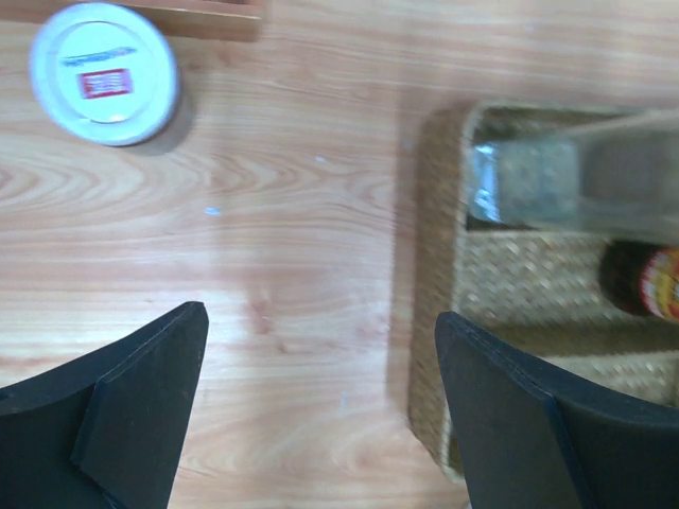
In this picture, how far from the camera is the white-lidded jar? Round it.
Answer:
I'd say 8 inches.
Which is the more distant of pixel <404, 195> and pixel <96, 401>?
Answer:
That would be pixel <404, 195>.
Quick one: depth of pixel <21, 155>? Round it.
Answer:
Maybe 11 inches.
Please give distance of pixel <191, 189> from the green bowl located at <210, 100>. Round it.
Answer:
I don't see any green bowl in this image.
